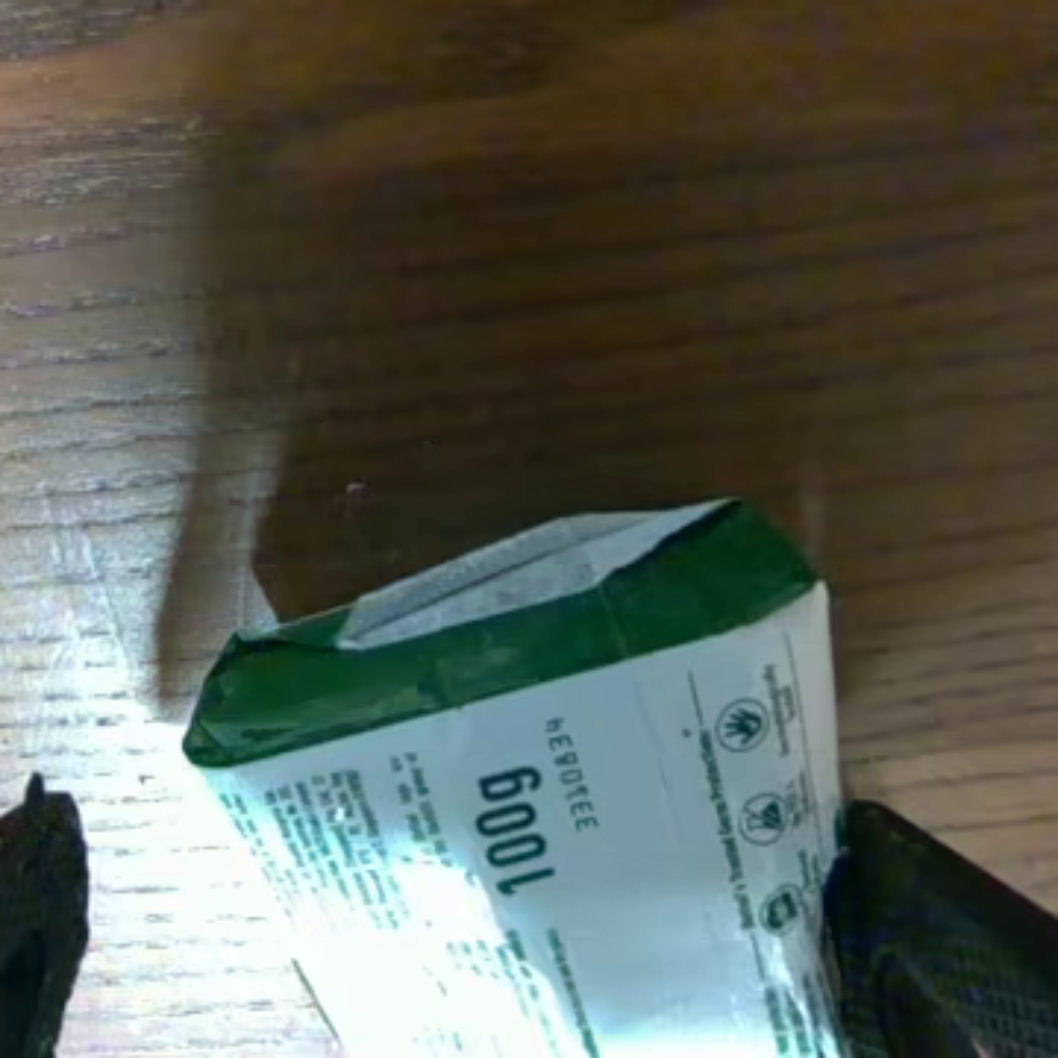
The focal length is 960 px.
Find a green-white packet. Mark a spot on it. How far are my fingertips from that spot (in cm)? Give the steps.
Where the fingertips would meet: pixel (453, 874), depth ~ 9.5 cm
Green-white packet: pixel (512, 750), depth ~ 7.6 cm
Ahead = object depth - fingertip depth = 7.6 - 9.5 = -1.9 cm
Right of the fingertips ~ 0.5 cm
Down from the fingertips ~ -1.7 cm
Distance = sqrt(ahead**2 + right**2 + down**2) = sqrt((-1.9)**2 + 0.5**2 + (-1.7)**2) = 2.6 cm
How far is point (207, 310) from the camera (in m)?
0.10
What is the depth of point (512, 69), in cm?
8.6
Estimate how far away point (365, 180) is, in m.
0.09
